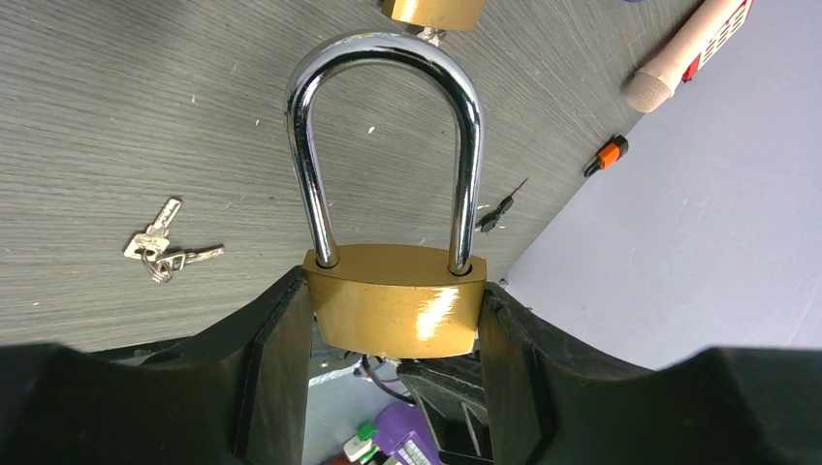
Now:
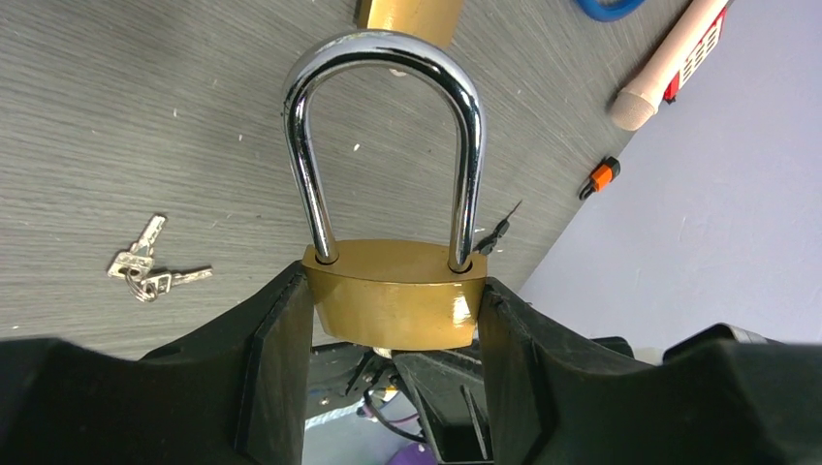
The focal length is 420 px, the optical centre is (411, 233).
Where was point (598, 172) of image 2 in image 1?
[606, 151]
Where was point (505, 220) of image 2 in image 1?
[510, 197]
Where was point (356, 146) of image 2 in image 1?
[371, 129]
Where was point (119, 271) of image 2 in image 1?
[135, 252]
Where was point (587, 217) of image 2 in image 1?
[590, 193]
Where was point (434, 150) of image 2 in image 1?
[448, 131]
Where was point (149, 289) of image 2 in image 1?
[164, 268]
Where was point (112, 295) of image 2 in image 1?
[128, 273]
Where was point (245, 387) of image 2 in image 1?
on the gripper
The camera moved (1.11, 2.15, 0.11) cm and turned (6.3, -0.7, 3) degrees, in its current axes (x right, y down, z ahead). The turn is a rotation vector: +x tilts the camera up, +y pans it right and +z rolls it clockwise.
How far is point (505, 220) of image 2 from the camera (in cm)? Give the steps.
Same point in image 1: (510, 197)
Lens distortion: small
Corrected for the turn = (510, 197) rotated by (-6.3, 0.7, -3) degrees = (514, 238)
Shift in y = 238 - 220 = 18 px
Pixels from centre = 238 - 233 = 5 px
Depth = (focal length * move down - pixels from centre * move ahead) / shift = (420 * 2.15 - 5 * 0.11) / 18 = (903 - 0.55) / 18 = 902.45 / 18 = 50.1 cm
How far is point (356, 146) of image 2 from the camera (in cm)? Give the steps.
Same point in image 1: (371, 129)
Lens distortion: small
Corrected for the turn = (371, 129) rotated by (-6.3, 0.7, -3) degrees = (373, 179)
Shift in y = 179 - 146 = 33 px
Pixels from centre = 179 - 233 = -54 px
Depth = (focal length * move down - pixels from centre * move ahead) / shift = (420 * 2.15 - (-54) * 0.11) / 33 = (903 - (-5.94)) / 33 = 908.94 / 33 = 27.5 cm
